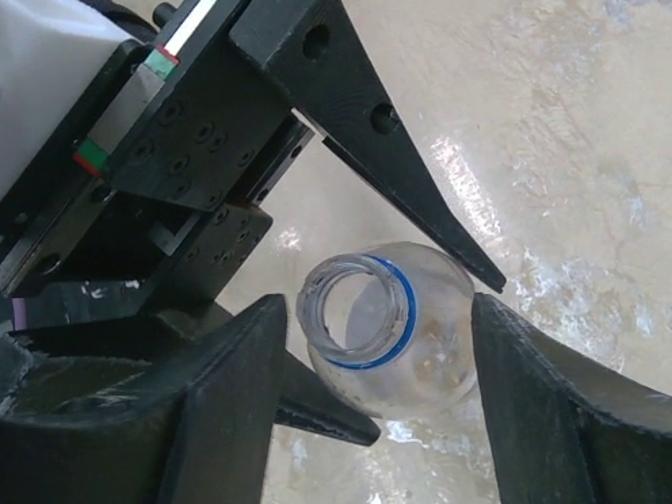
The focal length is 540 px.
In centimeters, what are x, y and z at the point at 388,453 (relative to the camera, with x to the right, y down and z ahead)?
(3.4, 12.9, 34.2)

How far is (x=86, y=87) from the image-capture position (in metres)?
0.112

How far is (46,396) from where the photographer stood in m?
0.120

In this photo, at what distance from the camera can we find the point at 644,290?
321 mm

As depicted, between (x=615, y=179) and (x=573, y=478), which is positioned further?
(x=615, y=179)

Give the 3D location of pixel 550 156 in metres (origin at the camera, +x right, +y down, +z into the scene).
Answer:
(0.151, -0.067, 0.361)

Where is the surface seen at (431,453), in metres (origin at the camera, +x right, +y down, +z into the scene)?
(0.060, 0.127, 0.334)

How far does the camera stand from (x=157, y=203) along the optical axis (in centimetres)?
15.7

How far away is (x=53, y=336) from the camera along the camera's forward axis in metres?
0.126

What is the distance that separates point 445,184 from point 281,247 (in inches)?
5.11

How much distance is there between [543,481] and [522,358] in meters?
0.022

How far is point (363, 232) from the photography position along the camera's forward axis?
15.27 inches

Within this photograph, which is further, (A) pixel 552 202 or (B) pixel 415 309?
(A) pixel 552 202

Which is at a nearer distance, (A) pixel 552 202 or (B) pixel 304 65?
(B) pixel 304 65

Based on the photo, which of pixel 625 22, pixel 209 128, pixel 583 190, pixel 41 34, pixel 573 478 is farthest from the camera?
pixel 625 22

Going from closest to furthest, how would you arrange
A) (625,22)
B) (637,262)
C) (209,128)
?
(209,128)
(637,262)
(625,22)

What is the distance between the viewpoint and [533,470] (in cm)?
8.4

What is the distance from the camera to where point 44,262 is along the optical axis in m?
0.127

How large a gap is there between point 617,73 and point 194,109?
0.351 m

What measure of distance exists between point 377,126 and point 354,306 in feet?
0.157

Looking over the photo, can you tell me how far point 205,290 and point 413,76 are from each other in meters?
0.285

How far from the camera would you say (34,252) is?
0.123 meters

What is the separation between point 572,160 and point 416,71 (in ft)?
0.456
